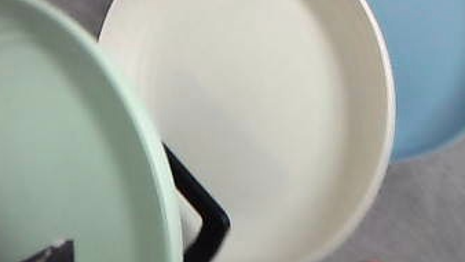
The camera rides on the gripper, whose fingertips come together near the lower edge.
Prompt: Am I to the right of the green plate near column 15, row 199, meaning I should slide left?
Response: Yes.

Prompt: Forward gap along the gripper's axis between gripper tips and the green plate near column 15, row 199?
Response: 15.9 cm.

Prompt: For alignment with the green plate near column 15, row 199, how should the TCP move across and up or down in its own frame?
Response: Left 13.2 cm, down 6.6 cm.

